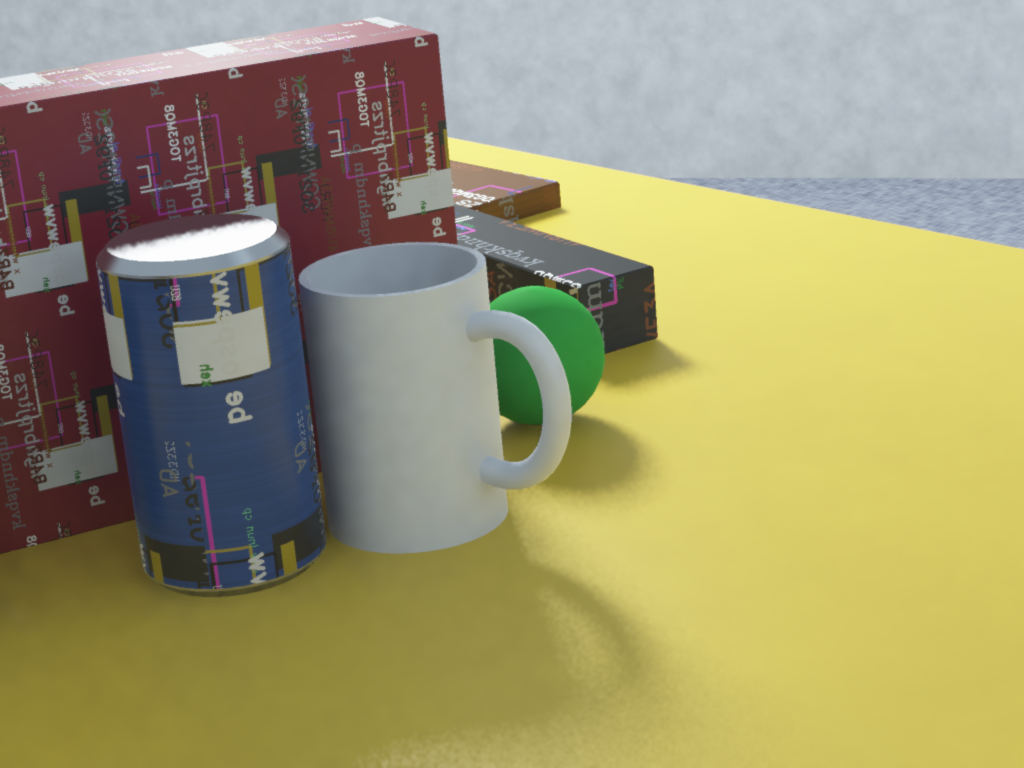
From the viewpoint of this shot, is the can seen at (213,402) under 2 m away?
Yes
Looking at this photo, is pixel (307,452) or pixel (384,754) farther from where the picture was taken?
Pixel (307,452)
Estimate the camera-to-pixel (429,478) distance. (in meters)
Approximately 0.738 m
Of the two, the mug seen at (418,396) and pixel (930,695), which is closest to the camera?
Pixel (930,695)
